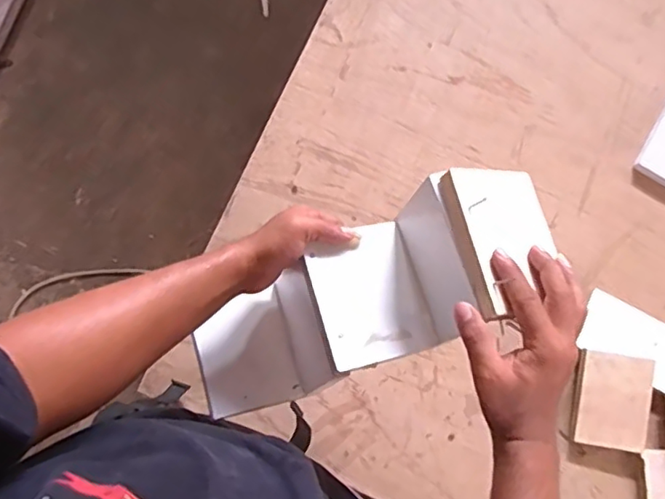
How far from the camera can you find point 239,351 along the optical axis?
63.6cm

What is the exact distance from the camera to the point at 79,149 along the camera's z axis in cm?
151.3

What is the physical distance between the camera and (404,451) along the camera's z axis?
769 millimetres

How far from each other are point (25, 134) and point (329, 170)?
3.385 feet

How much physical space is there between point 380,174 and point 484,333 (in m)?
0.425

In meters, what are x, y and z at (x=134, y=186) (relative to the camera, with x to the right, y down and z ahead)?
(-0.523, -0.166, 1.533)

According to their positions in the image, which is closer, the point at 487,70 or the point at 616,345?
the point at 616,345

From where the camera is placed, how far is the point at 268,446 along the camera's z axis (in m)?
0.511

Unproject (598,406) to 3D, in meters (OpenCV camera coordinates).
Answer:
(0.346, 0.205, 0.756)

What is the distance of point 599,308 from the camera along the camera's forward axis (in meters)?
0.797

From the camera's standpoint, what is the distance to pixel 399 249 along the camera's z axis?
0.599m

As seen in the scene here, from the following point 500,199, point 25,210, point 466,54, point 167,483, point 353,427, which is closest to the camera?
point 167,483

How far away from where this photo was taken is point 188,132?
1564 millimetres

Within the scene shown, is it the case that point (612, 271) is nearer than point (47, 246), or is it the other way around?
point (612, 271)

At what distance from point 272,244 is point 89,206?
1115 mm

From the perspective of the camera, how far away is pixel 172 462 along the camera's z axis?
0.418 meters

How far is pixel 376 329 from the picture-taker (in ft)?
1.836

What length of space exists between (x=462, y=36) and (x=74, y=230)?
1099mm

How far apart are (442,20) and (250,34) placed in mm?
849

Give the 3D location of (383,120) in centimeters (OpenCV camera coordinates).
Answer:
(7.4, -19.0, 85.6)

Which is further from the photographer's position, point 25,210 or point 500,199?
point 25,210

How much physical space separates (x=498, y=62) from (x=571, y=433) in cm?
54.4

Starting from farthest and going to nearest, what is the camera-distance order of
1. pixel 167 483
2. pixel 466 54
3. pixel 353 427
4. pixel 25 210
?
pixel 25 210 > pixel 466 54 > pixel 353 427 > pixel 167 483
